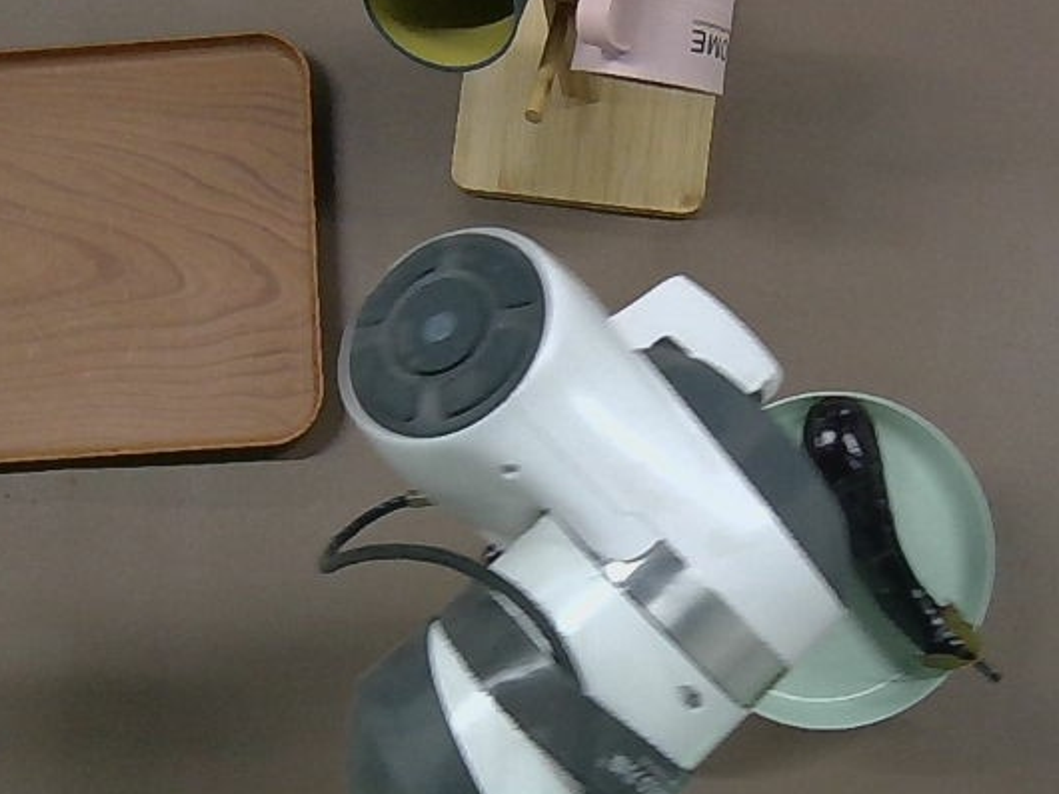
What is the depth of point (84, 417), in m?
0.848
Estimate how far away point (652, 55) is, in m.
0.686
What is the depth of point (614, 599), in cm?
40.6
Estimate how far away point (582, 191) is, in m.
0.861
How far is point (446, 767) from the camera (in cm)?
40.4
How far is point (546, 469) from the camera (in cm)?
40.2
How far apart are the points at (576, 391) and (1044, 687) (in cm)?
53.1
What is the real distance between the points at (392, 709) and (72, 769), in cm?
51.7
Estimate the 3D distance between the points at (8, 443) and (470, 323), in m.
0.569
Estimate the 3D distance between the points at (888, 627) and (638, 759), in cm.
37.5
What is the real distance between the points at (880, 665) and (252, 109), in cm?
52.6
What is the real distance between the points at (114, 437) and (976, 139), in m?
0.574
